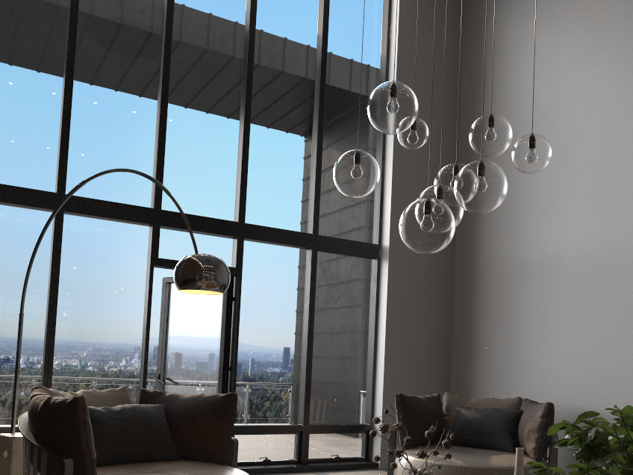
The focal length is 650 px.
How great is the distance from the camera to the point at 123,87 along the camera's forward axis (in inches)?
255

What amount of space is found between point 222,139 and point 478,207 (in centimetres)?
441

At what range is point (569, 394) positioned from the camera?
6035 mm

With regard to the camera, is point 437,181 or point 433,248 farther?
point 437,181

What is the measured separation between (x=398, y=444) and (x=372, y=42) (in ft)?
15.4

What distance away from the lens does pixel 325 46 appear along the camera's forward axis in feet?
24.8

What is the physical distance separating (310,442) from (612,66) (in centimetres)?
475

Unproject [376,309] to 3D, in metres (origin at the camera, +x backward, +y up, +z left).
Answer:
(-7.38, -0.82, -0.68)

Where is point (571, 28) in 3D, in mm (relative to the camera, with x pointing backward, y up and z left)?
(-6813, 2074, -2555)

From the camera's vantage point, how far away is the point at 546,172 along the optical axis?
6777 millimetres

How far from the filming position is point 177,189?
658 centimetres

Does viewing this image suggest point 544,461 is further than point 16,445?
Yes

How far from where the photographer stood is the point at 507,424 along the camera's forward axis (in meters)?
5.70

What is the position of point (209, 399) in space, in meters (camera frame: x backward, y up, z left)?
(-4.52, -1.14, 0.76)

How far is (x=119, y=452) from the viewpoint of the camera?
406 centimetres

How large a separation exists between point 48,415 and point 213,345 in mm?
3139

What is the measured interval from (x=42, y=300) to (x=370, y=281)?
137 inches

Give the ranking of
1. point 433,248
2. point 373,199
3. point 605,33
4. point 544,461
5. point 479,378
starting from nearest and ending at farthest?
1. point 433,248
2. point 544,461
3. point 605,33
4. point 479,378
5. point 373,199

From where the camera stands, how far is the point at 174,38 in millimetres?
6817

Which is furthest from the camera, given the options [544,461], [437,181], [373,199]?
[373,199]

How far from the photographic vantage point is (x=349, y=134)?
7.67 m

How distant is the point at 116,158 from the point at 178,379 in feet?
7.47
